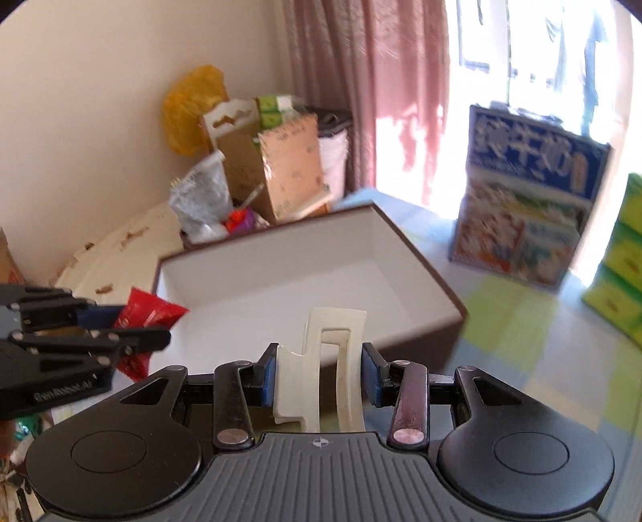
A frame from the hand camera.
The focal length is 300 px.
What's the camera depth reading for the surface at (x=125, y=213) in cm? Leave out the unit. 140.9
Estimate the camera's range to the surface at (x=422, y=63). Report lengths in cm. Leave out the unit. 106.6
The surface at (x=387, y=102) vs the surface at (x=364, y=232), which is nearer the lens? surface at (x=364, y=232)
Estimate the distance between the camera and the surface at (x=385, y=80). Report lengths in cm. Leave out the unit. 125.3
